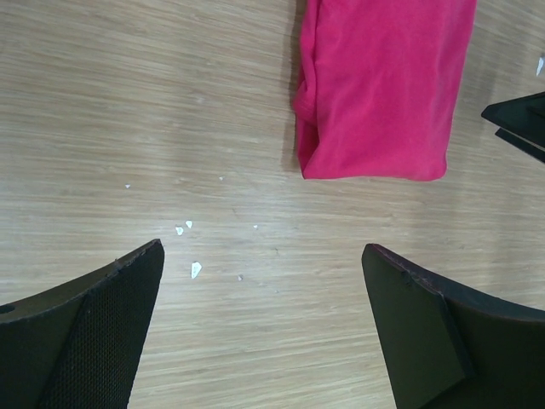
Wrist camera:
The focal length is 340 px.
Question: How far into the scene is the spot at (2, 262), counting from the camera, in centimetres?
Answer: 25.6 cm

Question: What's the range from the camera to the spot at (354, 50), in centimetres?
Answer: 31.4 cm

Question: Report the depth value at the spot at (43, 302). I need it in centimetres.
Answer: 7.9 cm

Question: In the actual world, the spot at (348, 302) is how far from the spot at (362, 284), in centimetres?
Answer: 2.8 cm

